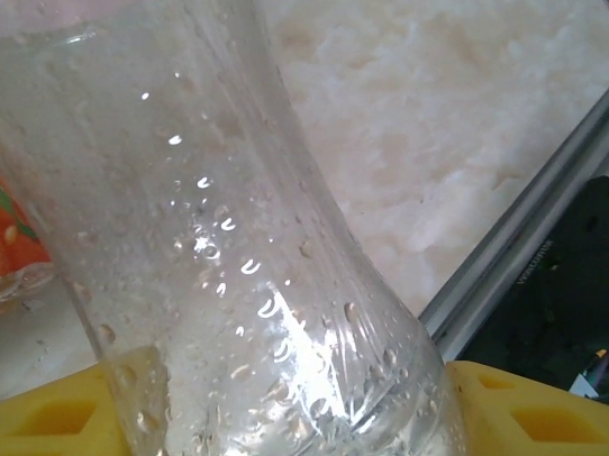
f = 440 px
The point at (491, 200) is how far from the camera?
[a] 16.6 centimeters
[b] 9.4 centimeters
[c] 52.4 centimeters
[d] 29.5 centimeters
d

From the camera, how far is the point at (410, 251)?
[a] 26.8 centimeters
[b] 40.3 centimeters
a

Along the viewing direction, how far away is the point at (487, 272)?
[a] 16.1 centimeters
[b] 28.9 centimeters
b

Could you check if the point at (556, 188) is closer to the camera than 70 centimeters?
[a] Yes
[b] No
a

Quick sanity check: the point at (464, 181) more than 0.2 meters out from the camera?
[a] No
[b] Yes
b

